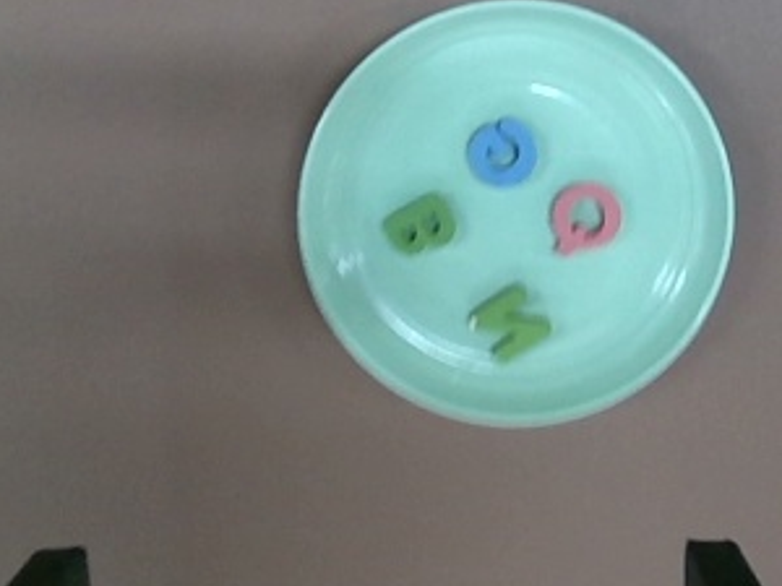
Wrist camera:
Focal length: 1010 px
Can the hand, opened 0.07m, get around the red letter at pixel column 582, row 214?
yes
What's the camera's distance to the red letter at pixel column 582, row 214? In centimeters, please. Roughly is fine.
48cm
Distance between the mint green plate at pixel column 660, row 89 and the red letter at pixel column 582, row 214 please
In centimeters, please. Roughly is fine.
7cm
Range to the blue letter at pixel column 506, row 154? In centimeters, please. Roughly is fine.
47cm
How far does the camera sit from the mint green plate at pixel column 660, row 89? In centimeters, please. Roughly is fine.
46cm
